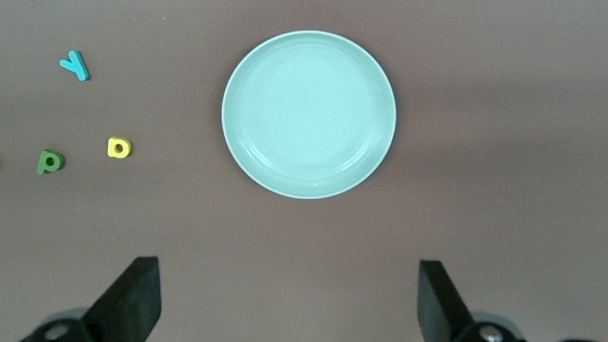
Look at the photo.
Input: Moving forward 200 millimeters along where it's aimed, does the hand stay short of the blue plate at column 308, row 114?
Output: yes
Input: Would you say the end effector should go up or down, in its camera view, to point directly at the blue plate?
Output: up
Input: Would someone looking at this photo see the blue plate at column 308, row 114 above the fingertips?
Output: yes
